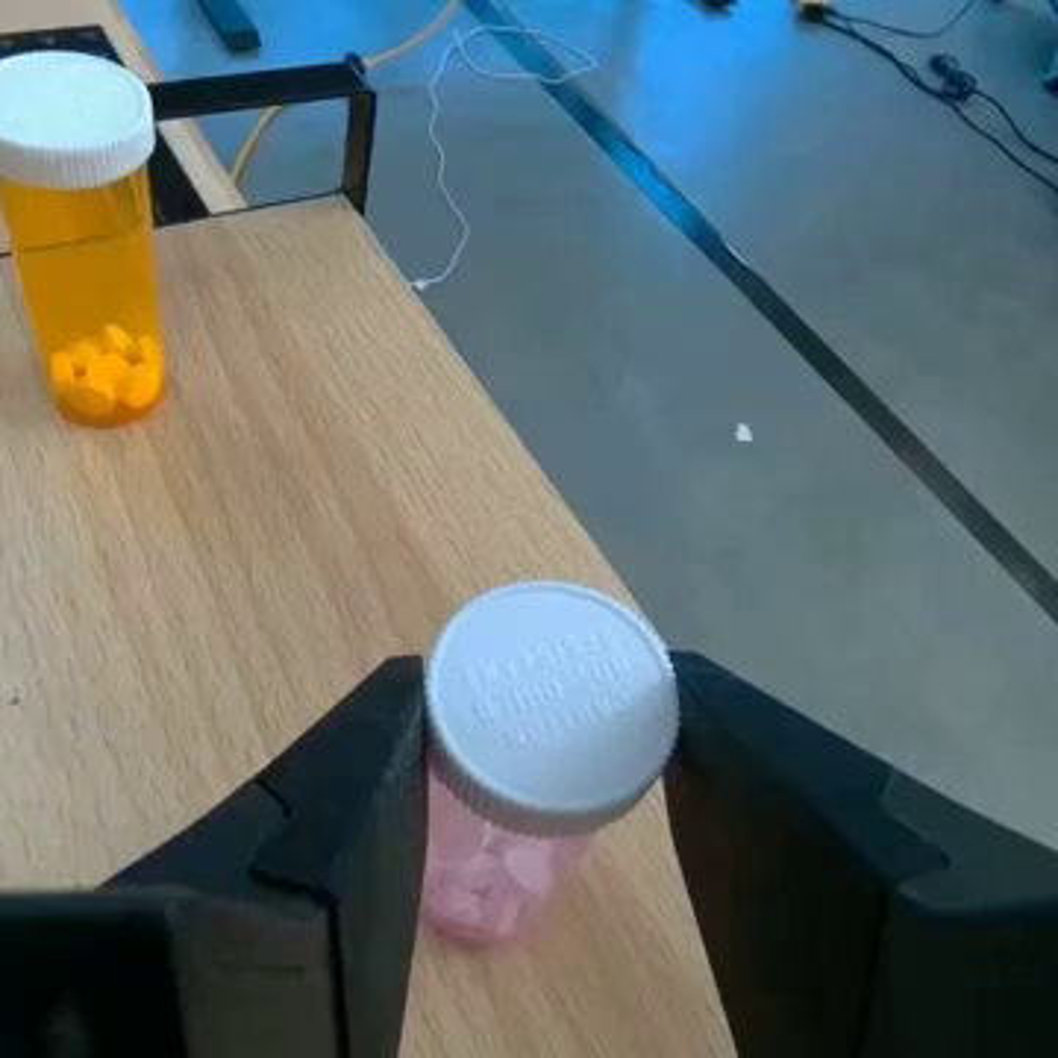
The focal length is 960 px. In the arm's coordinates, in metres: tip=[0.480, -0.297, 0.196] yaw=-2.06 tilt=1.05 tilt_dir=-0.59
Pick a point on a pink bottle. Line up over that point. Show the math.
Pink bottle: pixel (548, 662)
Where the gripper would land: (557, 689)
Gap right in the picture ~ -0.004 m
Gap up in the picture ~ -0.003 m
Picture right, in the arm's axes = (cos(yaw), sin(yaw)) = (cos(-2.06), sin(-2.06)) = (-0.470, -0.883)
Picture up, in the arm's axes = (-sin(yaw), cos(yaw)) = (0.883, -0.470)
Move = gap right * picture right + gap up * picture up = -0.004 * (-0.470, -0.883) + (-0.003) * (0.883, -0.470) = (-0.001, 0.005) m
New position = tip + move = (0.480, -0.297) + (-0.001, 0.005) = (0.479, -0.292) m
Distance to move = sqrt((-0.001)**2 + 0.005**2) = 0.005 m
Already lined up (within 0.02 m)? 0.005 < 0.02, so yes
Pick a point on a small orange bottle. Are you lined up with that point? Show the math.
Small orange bottle: pixel (57, 107)
Where the gripper would land: (557, 689)
Gap right in the picture ~ -0.074 m
Gap up in the picture ~ 0.080 m
Picture right, in the arm's axes = (cos(yaw), sin(yaw)) = (cos(-2.06), sin(-2.06)) = (-0.470, -0.883)
Picture up, in the arm's axes = (-sin(yaw), cos(yaw)) = (0.883, -0.470)
Move = gap right * picture right + gap up * picture up = -0.074 * (-0.470, -0.883) + 0.080 * (0.883, -0.470) = (0.105, 0.028) m
New position = tip + move = (0.480, -0.297) + (0.105, 0.028) = (0.585, -0.269) m
Distance to move = sqrt(0.105**2 + 0.028**2) = 0.109 m
Lined up (within 0.02 m)? 0.109 >= 0.02, so no
